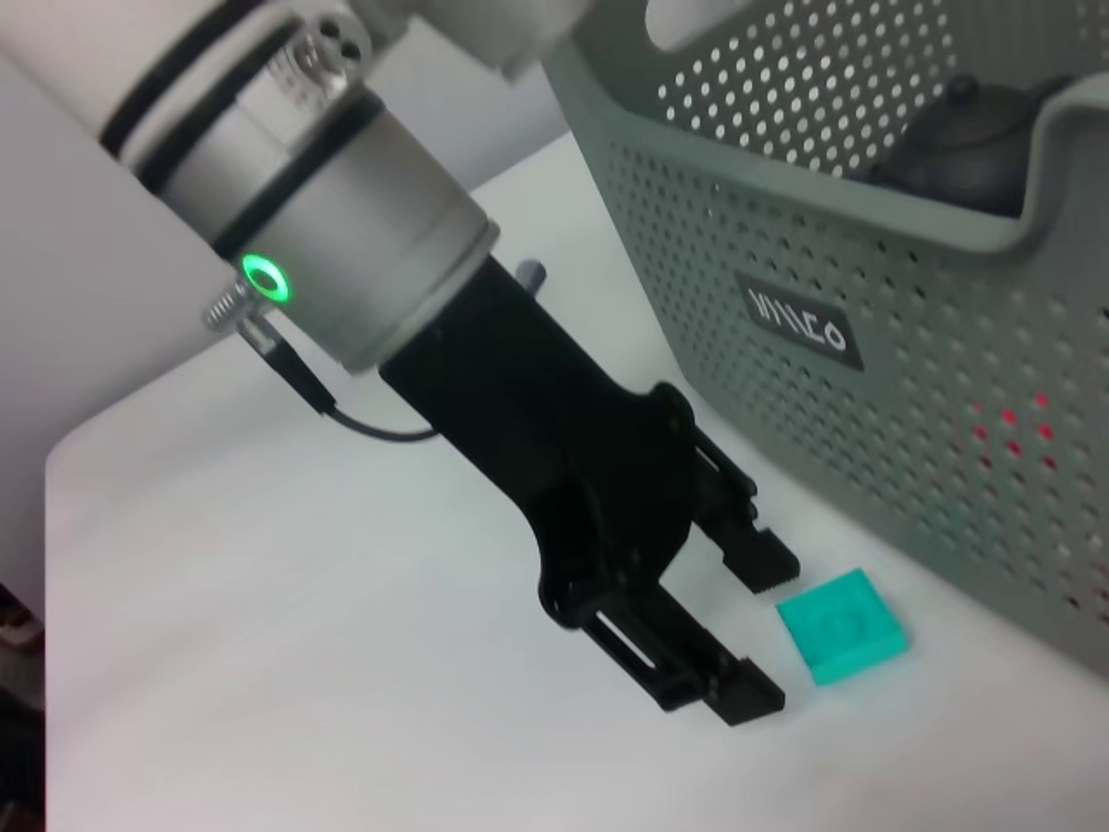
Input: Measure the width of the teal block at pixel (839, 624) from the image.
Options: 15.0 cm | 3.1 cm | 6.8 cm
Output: 3.1 cm
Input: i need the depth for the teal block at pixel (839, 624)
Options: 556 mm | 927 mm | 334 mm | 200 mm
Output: 334 mm
